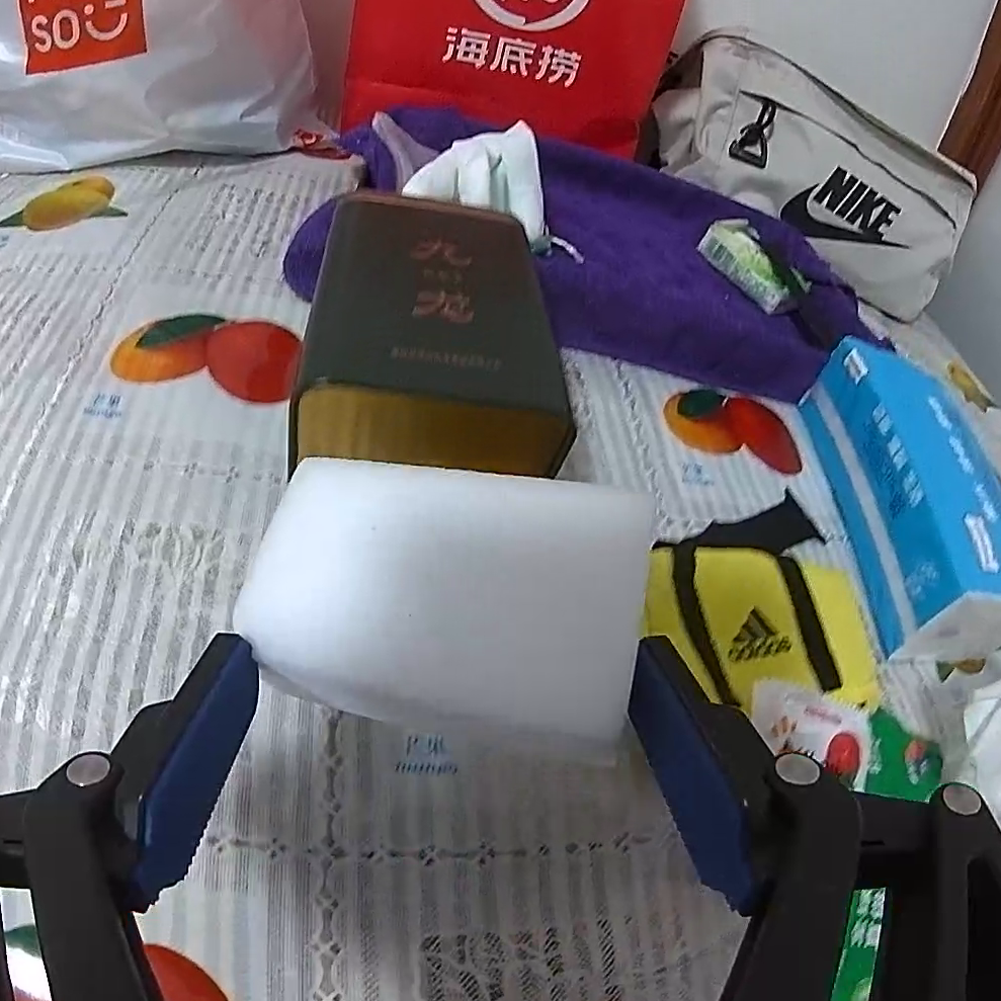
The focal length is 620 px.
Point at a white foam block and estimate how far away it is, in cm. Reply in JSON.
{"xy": [409, 594], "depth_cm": 11.7}
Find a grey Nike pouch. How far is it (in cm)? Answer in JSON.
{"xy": [752, 129], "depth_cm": 39.7}
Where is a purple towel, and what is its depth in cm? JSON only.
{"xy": [640, 298], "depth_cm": 27.1}
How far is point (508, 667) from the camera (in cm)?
10.8
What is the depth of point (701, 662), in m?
0.173
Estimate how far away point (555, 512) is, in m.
0.120
